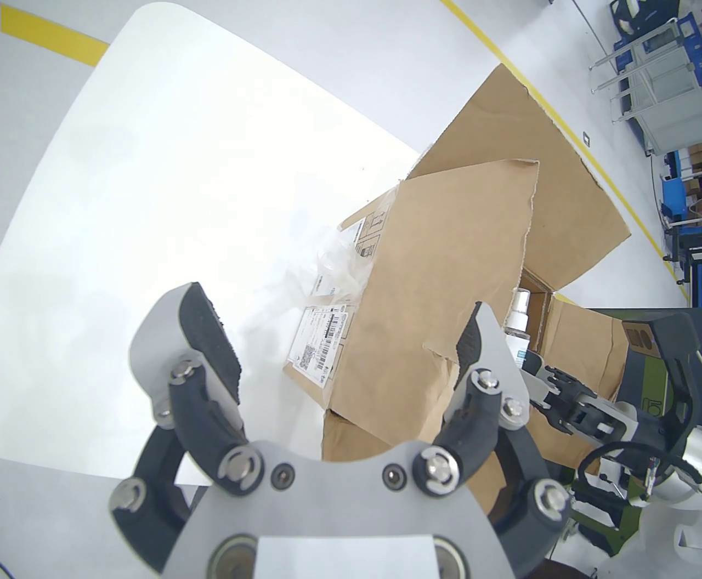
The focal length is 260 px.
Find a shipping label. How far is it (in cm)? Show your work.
Position in the image: (323, 335)
Opposite edges: (305, 375), (329, 306)
Size in the image = √((329 − 305)² + (375 − 306)²) = 73 px
Physical size ≈ 8.1 cm
Distance = focal length × physical size / size in the image = 260 × 8.1 / 73 = 28.8 cm
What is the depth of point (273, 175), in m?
0.369
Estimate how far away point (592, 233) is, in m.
0.306
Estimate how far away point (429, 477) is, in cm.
5.6
